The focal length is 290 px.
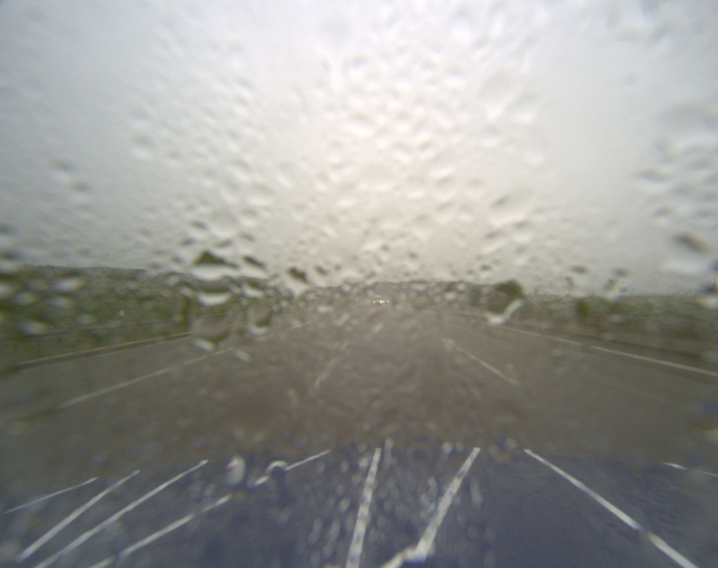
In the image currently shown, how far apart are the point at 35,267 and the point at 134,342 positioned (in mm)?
8957

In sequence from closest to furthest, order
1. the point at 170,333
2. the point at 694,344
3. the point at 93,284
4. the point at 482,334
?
the point at 694,344 → the point at 482,334 → the point at 170,333 → the point at 93,284

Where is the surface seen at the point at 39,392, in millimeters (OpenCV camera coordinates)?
(-6522, 2248, 6326)

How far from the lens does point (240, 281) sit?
145 ft

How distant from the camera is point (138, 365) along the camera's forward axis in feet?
28.4

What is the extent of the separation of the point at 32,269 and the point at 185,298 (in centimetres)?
923

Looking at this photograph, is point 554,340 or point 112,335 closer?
point 554,340

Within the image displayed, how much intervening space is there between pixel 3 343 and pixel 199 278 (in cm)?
2408

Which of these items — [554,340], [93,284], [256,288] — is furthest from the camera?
[256,288]

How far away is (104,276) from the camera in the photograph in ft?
70.0

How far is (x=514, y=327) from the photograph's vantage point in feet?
45.5

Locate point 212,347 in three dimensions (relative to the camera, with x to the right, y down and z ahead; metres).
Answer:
(-5.65, 2.48, 11.63)

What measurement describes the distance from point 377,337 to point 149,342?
10.4 metres

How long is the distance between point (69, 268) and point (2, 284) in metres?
7.69

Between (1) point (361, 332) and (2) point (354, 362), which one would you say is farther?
(1) point (361, 332)

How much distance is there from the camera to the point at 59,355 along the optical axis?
10589mm

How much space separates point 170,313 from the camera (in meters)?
21.6

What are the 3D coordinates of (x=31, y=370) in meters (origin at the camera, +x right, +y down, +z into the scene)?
(-9.05, 2.44, 8.63)

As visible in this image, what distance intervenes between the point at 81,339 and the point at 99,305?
212 inches

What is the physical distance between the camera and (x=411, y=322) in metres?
19.2

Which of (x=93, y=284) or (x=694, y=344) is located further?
(x=93, y=284)

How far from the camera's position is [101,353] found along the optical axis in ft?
35.5

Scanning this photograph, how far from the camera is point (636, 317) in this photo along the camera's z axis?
8.16 metres
